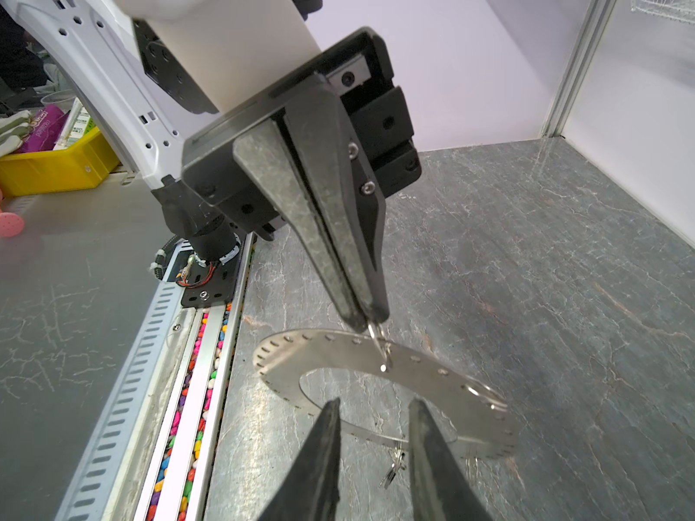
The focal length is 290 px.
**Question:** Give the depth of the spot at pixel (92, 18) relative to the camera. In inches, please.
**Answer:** 12.4 in

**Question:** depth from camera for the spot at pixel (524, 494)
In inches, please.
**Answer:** 10.4 in

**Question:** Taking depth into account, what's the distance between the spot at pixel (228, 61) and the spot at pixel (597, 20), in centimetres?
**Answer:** 80.3 cm

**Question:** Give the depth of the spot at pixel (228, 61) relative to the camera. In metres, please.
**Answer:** 0.115 m

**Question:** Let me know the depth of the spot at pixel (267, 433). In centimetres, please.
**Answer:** 32.7 cm

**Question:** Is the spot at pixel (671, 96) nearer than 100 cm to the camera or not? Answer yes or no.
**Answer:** yes

